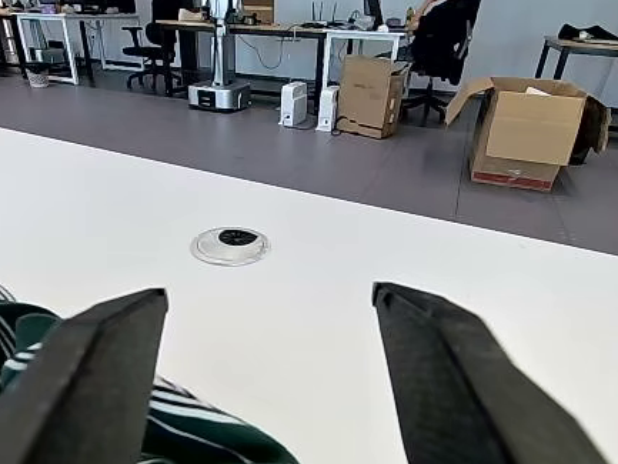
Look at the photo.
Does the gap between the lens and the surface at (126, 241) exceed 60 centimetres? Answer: no
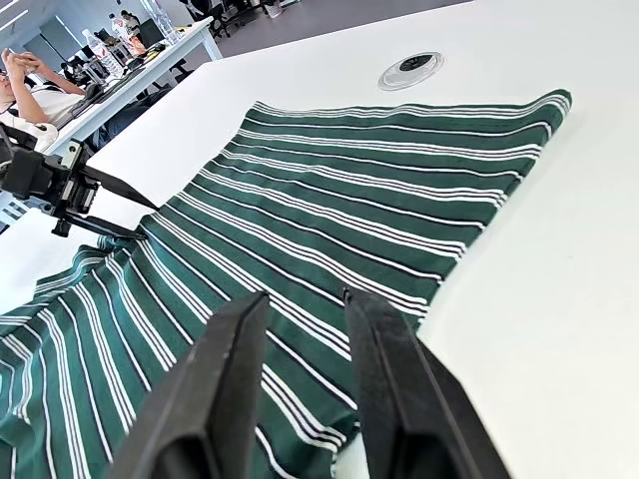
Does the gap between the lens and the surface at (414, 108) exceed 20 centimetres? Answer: yes
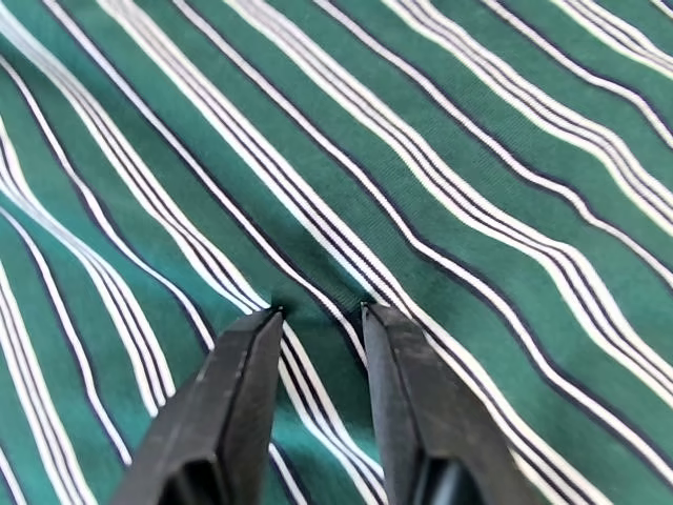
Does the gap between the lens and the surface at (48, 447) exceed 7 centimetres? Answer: yes
